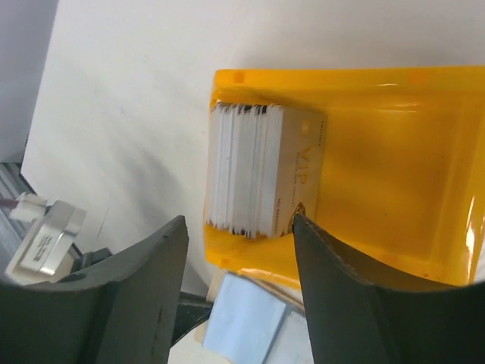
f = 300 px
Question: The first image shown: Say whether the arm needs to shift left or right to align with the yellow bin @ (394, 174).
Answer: right

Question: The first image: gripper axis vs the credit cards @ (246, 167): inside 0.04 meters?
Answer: Yes.

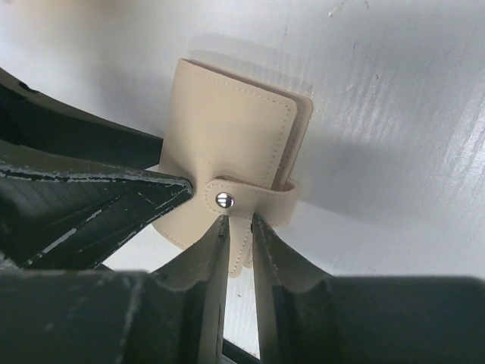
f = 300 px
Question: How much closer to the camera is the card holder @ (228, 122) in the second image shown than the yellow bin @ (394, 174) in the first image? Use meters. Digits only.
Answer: 0.051

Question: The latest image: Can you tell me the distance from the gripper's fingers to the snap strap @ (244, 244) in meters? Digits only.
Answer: 0.019

